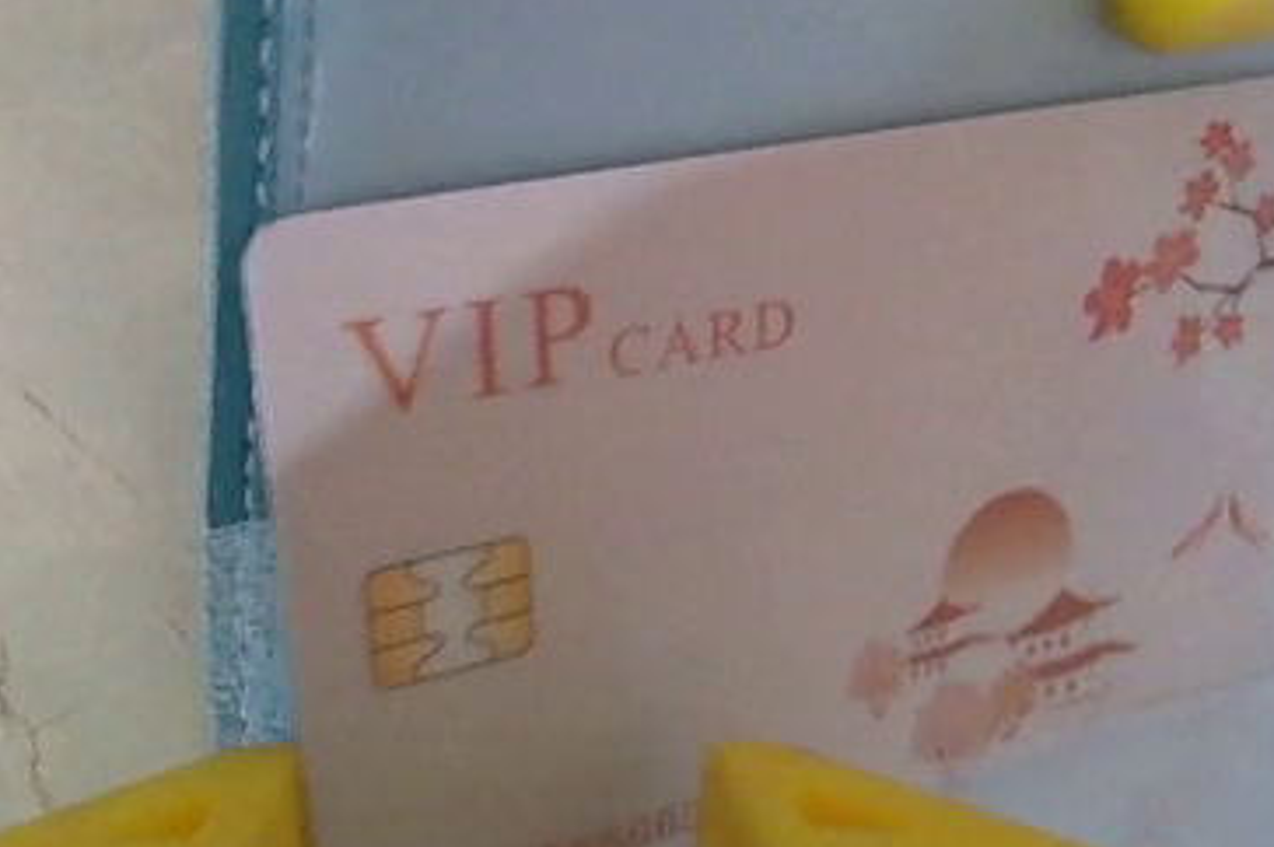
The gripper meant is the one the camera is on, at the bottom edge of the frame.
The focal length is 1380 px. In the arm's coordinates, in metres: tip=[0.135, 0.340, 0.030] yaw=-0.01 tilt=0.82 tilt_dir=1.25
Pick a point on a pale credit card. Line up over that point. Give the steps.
Pale credit card: at (782, 470)
Where the gripper would land: (491, 815)
Offset right in the image ≈ 0.019 m
Offset up in the image ≈ 0.024 m
Image right, in the arm's axes = (cos(yaw), sin(yaw)) = (cos(-0.01), sin(-0.01)) = (1.000, -0.010)
Image up, in the arm's axes = (-sin(yaw), cos(yaw)) = (0.010, 1.000)
Move = offset right × image right + offset up × image up = 0.019 × (1.000, -0.010) + 0.024 × (0.010, 1.000) = (0.019, 0.024) m
Target = tip + move = (0.135, 0.340) + (0.019, 0.024) = (0.154, 0.364) m
Length of the move = √(0.019² + 0.024²) = 0.031 m
Lined up before the move (within 0.02 m)? 0.031 ≥ 0.02, so no
